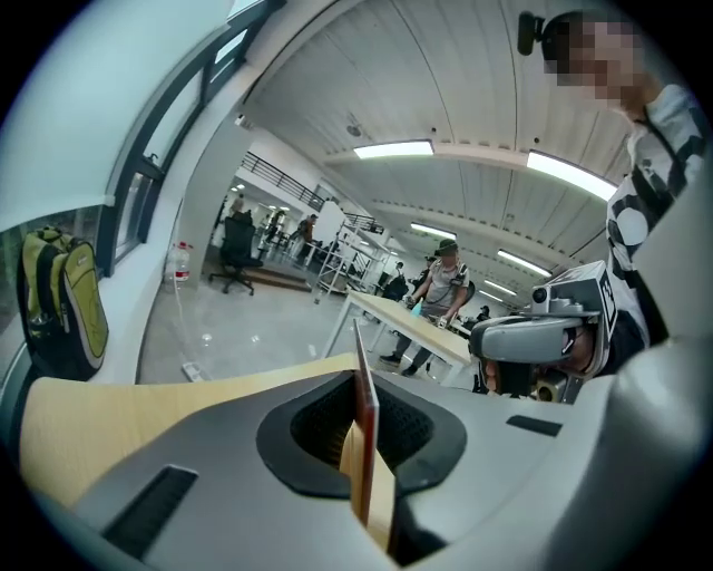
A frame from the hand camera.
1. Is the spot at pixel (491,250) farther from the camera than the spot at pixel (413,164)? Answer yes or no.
Yes.
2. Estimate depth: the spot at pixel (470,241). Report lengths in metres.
3.84 m.
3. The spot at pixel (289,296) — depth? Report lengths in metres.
2.79 m.
